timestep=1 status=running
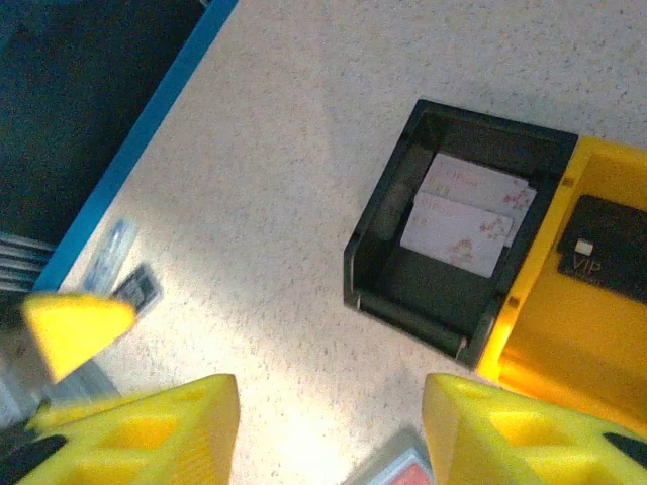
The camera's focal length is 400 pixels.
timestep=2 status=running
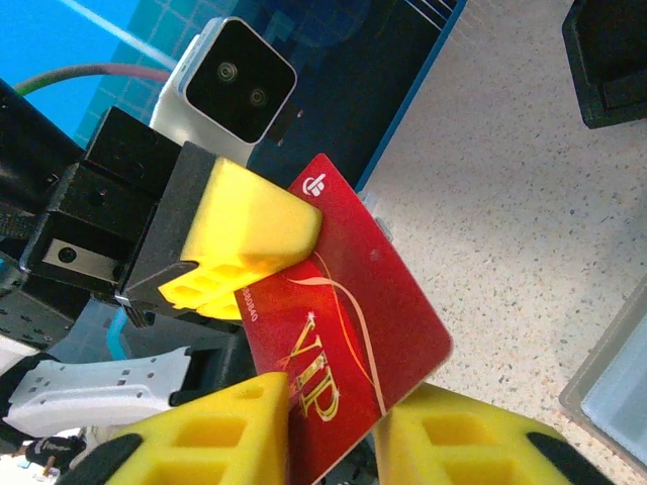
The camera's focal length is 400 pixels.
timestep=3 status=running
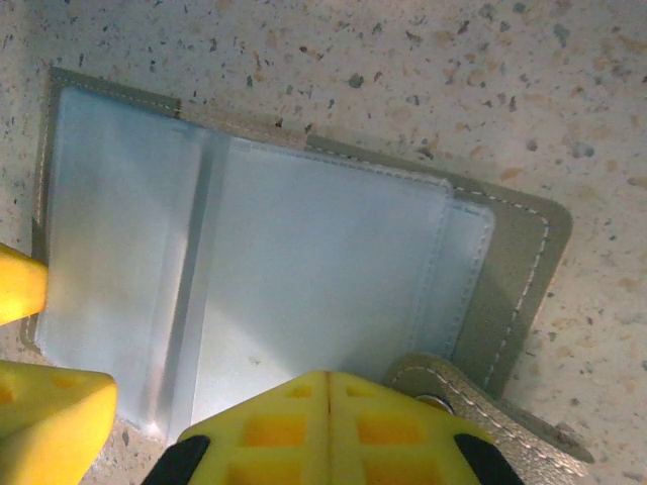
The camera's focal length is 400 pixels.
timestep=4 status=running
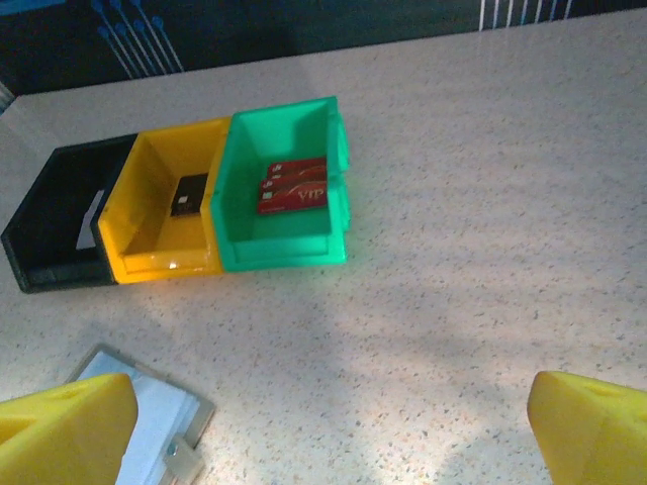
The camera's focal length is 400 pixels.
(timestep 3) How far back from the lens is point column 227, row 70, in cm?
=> Around 10.9 cm.
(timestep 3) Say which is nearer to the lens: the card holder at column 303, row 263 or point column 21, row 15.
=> The card holder at column 303, row 263.
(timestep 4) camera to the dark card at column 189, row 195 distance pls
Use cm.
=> Around 48.7 cm.
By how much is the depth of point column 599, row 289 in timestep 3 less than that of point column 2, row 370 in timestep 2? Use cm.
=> 21.5 cm.
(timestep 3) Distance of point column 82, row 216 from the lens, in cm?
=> Around 12.5 cm.
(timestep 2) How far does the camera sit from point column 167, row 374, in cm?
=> Around 35.0 cm.
